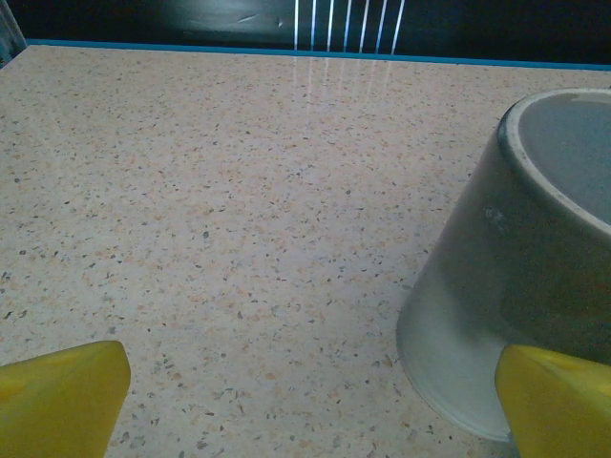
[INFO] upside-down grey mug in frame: Yes
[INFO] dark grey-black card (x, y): Can't see any dark grey-black card
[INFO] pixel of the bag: Can't see any bag
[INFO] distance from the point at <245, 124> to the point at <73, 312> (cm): 18
